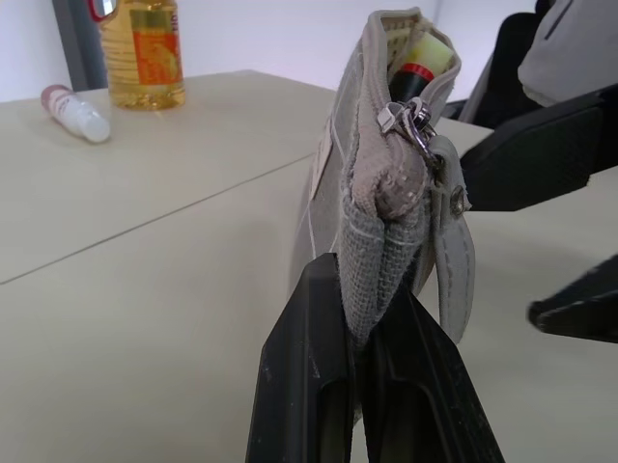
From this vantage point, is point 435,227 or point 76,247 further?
point 76,247

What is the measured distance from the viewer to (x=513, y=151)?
0.119 m

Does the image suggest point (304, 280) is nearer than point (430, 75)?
Yes

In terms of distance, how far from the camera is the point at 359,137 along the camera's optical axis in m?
0.075

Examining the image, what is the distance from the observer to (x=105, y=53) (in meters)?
0.469

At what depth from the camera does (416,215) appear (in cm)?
6.4

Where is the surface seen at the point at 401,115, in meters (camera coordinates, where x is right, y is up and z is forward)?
(0.018, 0.024, 0.076)

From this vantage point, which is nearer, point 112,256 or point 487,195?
point 487,195

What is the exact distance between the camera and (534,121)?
0.118 m

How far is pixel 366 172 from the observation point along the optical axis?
6.5 centimetres

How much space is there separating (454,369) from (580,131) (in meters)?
0.101

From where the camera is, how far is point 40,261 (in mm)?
227

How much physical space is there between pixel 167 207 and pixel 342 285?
9.85 inches

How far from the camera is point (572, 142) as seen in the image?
0.393 ft

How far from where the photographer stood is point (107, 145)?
0.391 meters

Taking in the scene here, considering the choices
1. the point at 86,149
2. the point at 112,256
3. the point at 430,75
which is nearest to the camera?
the point at 430,75

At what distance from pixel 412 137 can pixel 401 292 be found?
2.9 centimetres

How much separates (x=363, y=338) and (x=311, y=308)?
0.034 ft

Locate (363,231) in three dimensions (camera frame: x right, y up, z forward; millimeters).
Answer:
(9, 0, 63)

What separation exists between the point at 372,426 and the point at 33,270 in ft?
0.768

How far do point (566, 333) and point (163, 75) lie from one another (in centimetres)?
52.4

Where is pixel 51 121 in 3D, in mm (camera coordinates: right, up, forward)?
(-301, 133, 443)

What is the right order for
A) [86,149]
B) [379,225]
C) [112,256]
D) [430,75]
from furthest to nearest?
[86,149] → [112,256] → [430,75] → [379,225]
